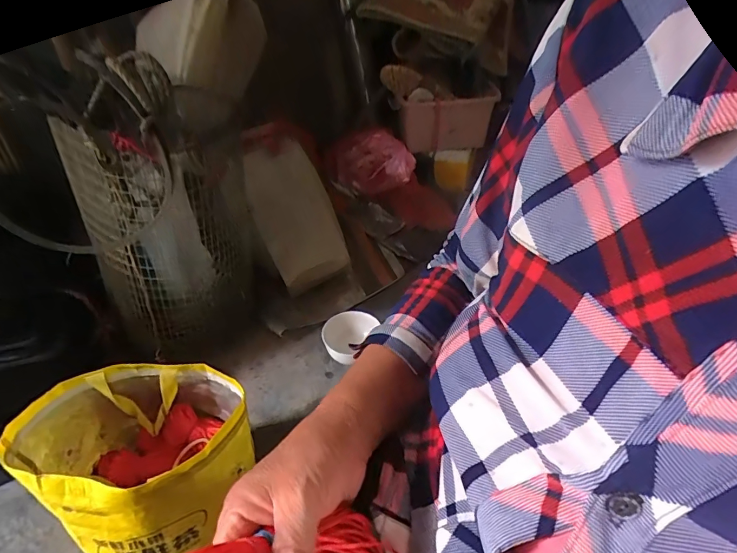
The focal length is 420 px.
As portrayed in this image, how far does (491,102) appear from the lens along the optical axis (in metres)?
1.356

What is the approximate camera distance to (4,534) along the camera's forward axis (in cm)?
67.2

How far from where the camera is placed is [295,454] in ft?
0.868

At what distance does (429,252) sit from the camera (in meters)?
1.221

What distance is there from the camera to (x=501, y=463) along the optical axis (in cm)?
23.1

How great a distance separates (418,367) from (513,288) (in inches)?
5.13

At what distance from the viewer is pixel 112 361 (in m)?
0.829

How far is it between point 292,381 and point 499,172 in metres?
0.713

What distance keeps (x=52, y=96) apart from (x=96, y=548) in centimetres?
62.4

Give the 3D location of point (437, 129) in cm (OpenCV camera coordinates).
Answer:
(21.4, -45.5, 131.3)

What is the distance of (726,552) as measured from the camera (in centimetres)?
15.8

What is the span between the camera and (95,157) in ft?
1.997

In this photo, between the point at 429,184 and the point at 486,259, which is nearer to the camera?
the point at 486,259

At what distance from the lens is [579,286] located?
21.6 centimetres

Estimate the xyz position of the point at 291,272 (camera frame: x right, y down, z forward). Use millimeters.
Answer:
(-175, -8, 959)

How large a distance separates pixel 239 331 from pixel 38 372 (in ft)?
1.283

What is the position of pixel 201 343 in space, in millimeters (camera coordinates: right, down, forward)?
(-382, 154, 967)

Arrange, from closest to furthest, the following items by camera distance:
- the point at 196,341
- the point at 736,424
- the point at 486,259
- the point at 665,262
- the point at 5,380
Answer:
the point at 736,424 < the point at 665,262 < the point at 486,259 < the point at 5,380 < the point at 196,341

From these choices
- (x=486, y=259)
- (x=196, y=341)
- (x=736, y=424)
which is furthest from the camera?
(x=196, y=341)

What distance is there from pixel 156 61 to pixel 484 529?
0.683 meters

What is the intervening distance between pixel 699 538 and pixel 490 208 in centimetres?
21.0

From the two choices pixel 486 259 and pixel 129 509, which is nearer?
pixel 486 259

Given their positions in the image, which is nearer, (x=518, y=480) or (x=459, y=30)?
(x=518, y=480)
